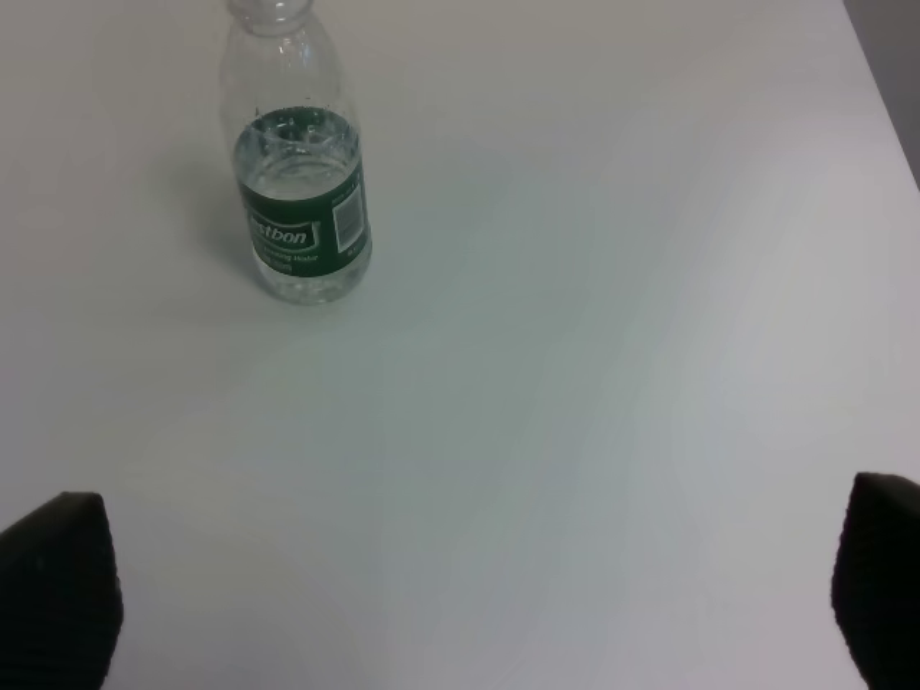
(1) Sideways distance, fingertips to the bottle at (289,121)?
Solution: 7.2 centimeters to the left
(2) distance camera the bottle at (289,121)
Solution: 35.8 centimeters
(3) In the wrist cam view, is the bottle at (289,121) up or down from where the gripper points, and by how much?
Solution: 2.4 centimeters up
